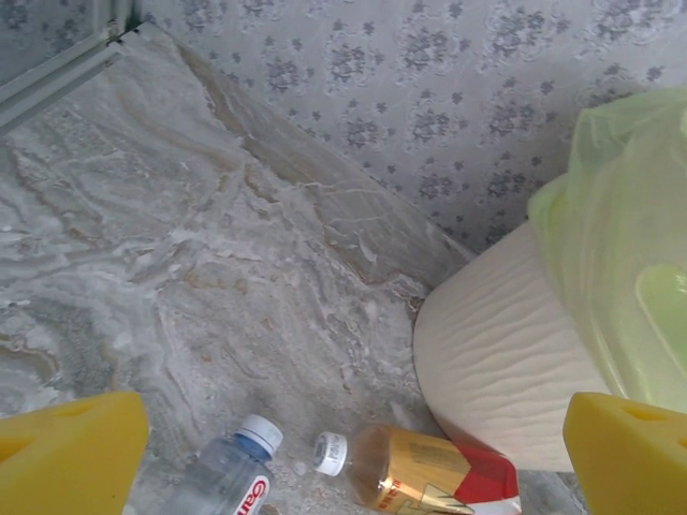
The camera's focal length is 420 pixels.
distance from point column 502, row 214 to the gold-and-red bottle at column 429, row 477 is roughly 340 millimetres
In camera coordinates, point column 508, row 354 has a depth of 325 millimetres.
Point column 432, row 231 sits 556 millimetres from the camera.
